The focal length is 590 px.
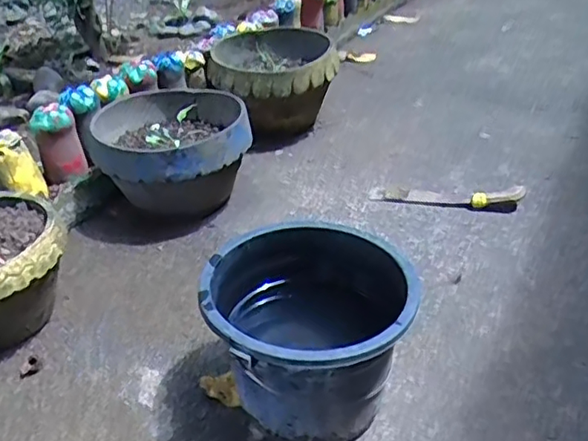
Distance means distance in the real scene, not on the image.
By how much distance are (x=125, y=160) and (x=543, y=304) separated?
0.787m

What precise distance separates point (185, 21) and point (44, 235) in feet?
6.164

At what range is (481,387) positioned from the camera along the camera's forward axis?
863mm

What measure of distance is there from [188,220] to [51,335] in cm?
36.6

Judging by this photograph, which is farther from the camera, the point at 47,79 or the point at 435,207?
the point at 47,79

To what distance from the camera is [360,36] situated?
7.565 ft

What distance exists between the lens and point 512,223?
47.17 inches

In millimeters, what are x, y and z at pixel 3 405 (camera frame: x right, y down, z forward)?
(-422, 269, 854)

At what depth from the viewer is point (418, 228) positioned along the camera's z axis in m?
1.211

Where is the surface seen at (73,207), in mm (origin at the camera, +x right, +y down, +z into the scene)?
(-470, -28, 1258)

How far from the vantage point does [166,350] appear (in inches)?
37.19

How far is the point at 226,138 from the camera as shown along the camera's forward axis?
114.8 cm

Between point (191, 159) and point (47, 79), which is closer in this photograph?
point (191, 159)

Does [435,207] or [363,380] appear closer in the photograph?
[363,380]

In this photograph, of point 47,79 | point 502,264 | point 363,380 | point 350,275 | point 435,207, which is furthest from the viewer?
point 47,79

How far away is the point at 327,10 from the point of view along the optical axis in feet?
7.338

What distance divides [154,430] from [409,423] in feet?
1.155

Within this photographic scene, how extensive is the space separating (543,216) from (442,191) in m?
0.216

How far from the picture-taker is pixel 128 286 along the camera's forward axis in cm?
107.7

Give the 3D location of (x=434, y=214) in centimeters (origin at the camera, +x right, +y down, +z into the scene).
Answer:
(29.7, -1.2, 124.3)

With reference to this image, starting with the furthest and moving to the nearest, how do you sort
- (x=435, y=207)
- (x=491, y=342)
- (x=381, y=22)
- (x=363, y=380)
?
(x=381, y=22), (x=435, y=207), (x=491, y=342), (x=363, y=380)

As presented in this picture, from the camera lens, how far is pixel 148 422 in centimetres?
82.3

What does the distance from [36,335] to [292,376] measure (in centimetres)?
50.8
